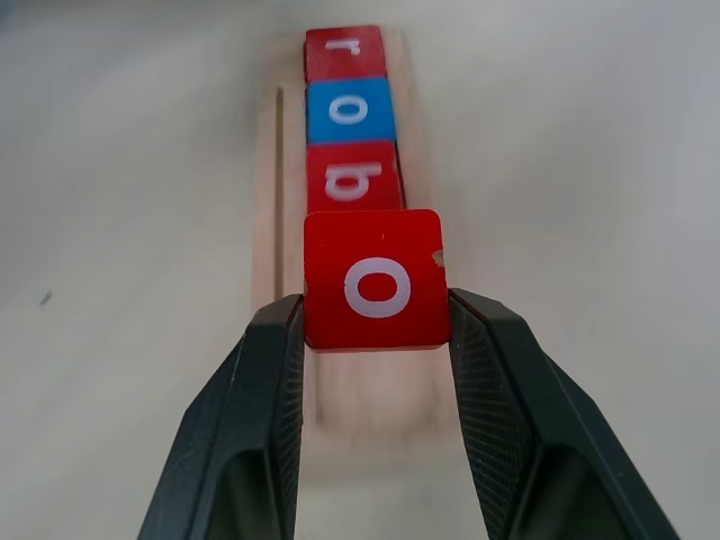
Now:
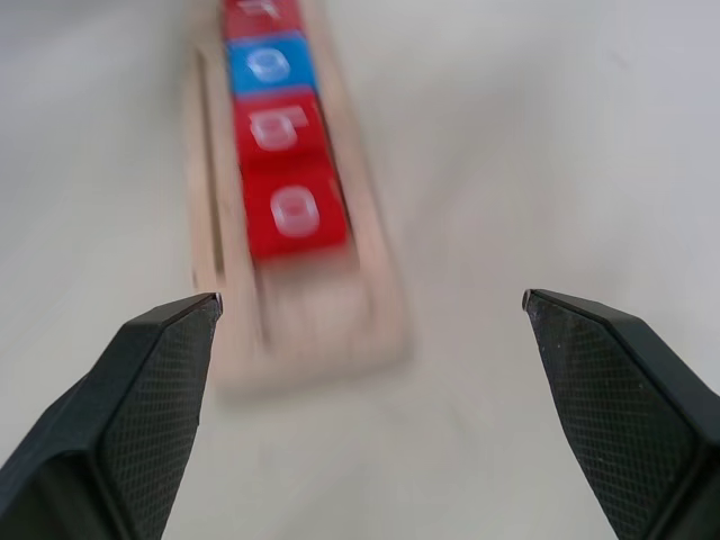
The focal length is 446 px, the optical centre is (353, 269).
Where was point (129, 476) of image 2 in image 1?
on the gripper
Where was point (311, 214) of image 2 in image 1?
moved
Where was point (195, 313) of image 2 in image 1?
on the gripper
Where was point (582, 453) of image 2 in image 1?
on the gripper
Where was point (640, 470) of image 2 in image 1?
on the gripper
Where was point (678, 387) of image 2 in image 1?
on the gripper
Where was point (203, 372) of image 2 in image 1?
on the gripper
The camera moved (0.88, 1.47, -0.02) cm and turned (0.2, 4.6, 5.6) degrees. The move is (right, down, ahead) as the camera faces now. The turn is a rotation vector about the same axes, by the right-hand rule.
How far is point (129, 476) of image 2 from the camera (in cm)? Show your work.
Same point in image 1: it moves with the camera, so can't triangulate
Depth by eye: about 6.1 cm
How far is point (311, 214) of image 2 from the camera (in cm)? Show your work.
Same point in image 1: it moved, so can't triangulate
Depth by eye: about 14.5 cm
